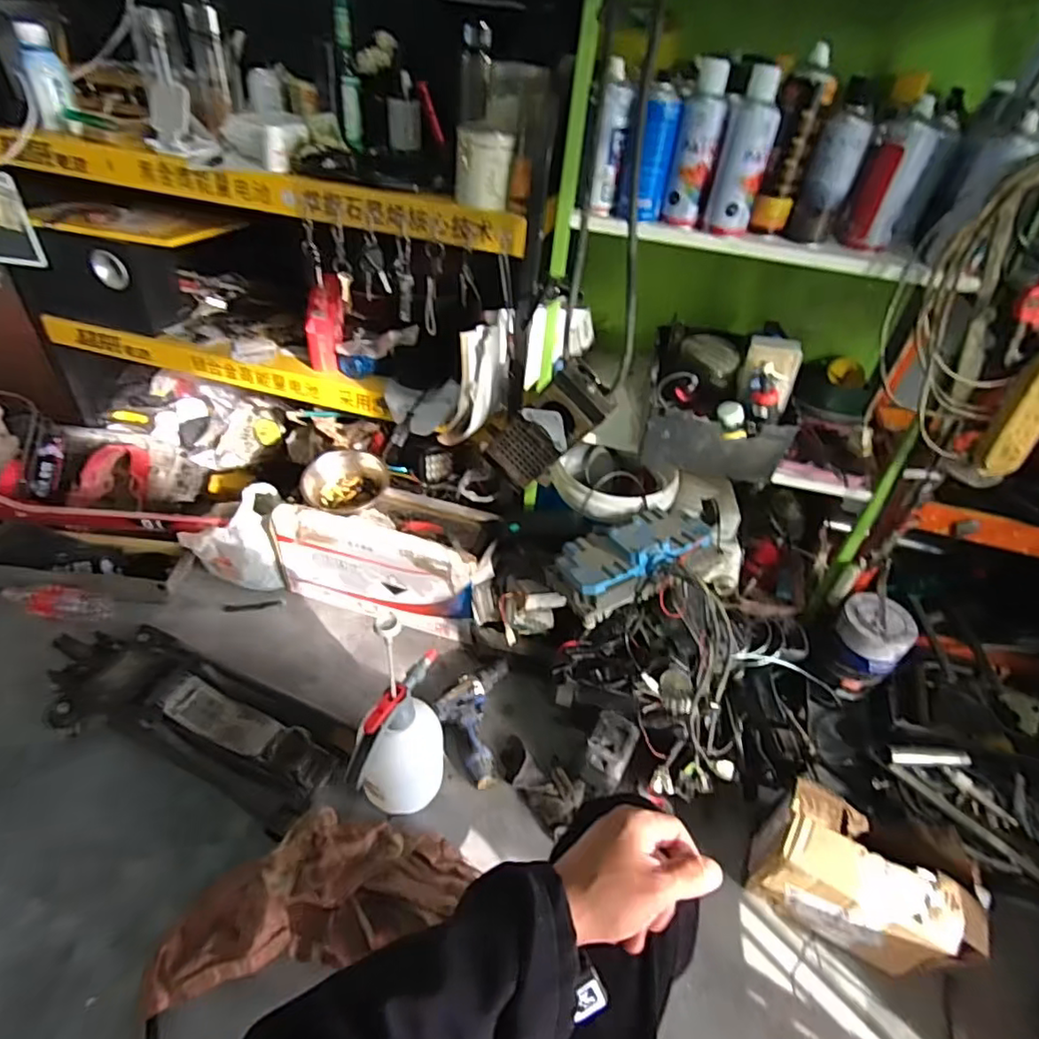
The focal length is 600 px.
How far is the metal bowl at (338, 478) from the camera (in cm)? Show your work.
Endpoints: (299, 482), (389, 482)
Physical span ~ 18.2 cm
Span in pixels = 389 - 299 = 90 px
Depth = focal length * physical span / span in pixels = 600 * 18.2 / 90 = 121.3 cm
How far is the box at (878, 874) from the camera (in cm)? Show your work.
Endpoints: (758, 830), (990, 952)
Physical span ~ 38.9 cm
Span in pixels = sqrt((990 - 758)**2 + (952 - 830)**2) = 262 px
Depth = focal length * physical span / span in pixels = 600 * 38.9 / 262 = 89.1 cm
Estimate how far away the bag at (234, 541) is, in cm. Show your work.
Endpoints: (255, 483), (255, 591)
Physical span ~ 22.9 cm
Span in pixels = 591 - 483 = 108 px
Depth = focal length * physical span / span in pixels = 600 * 22.9 / 108 = 127.2 cm
